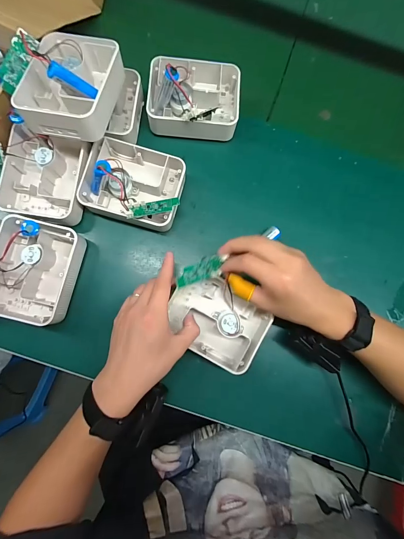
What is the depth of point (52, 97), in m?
0.33
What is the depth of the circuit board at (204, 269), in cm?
33.5
